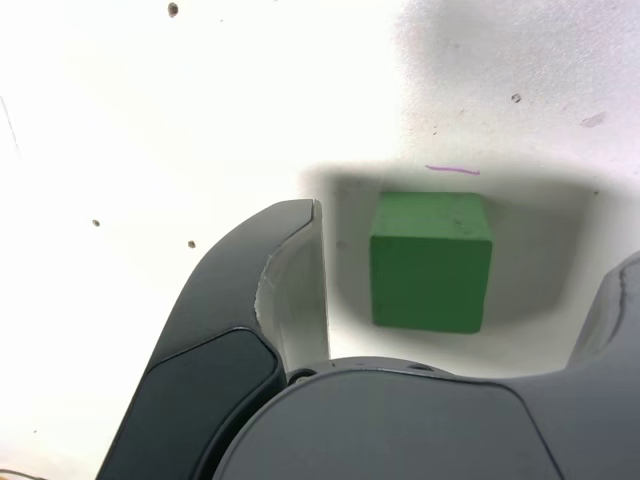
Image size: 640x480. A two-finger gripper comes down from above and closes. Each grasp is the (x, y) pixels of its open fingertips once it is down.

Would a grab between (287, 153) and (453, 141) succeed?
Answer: No

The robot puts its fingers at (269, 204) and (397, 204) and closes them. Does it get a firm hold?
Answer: No

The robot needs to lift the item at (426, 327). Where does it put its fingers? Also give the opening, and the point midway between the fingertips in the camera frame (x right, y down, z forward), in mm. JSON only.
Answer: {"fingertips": [[351, 245], [508, 249]], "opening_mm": 64, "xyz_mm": [46, 3, 165]}

